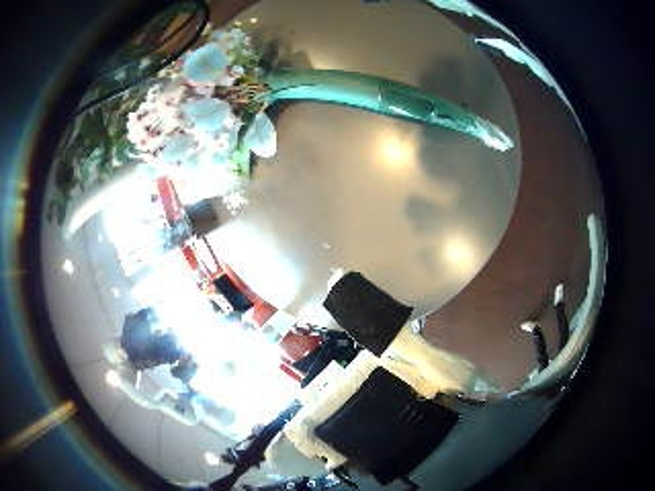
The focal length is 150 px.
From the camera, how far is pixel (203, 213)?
41.5 centimetres from the camera.

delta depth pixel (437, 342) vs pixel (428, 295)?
It's 92.1 centimetres deeper.

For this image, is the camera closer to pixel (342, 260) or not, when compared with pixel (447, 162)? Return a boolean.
false

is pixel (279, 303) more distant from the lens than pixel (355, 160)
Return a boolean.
true

